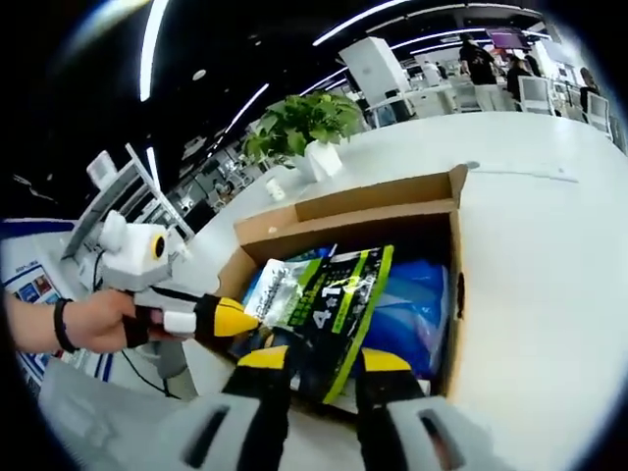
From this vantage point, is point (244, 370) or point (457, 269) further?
point (457, 269)

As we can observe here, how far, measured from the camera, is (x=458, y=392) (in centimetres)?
10.9

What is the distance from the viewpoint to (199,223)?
2.238 meters

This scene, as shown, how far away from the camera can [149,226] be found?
148mm

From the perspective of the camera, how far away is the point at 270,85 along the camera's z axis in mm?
3940

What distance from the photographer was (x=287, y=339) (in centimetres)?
15.4

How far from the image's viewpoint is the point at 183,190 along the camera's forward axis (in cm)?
491.2

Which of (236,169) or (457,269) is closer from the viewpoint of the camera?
(457,269)

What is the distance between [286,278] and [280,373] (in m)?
0.141

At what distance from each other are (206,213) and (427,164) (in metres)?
2.651

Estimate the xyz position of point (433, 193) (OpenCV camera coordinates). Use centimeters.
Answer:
(15.9, -8.4, 26.0)

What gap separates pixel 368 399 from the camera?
6.0 centimetres

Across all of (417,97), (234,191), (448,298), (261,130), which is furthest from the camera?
(234,191)

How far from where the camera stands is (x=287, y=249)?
258 millimetres

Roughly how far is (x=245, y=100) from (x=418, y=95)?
169.29 inches

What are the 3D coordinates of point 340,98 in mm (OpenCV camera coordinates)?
(52, -468, 503)

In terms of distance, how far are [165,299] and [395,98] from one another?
149.39 inches
